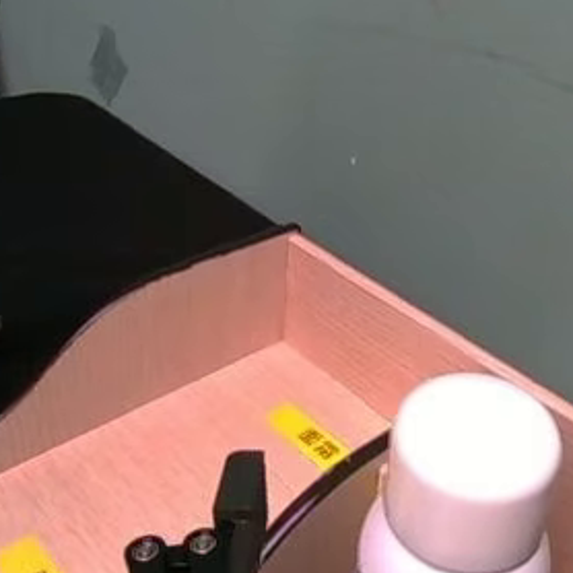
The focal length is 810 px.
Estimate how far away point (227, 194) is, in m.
0.663
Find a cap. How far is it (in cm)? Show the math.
Location: (473, 444)
Opposite edges: (445, 570), (492, 378)
Apparent size = sqrt((492 - 445)^2 + (570 - 378)^2) = 198 px
True size: about 4.0 cm
Depth = focal length * true size / apparent size = 810 * 4.0 / 198 = 16.4 cm
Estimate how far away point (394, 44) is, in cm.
49.4
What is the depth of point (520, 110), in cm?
44.1
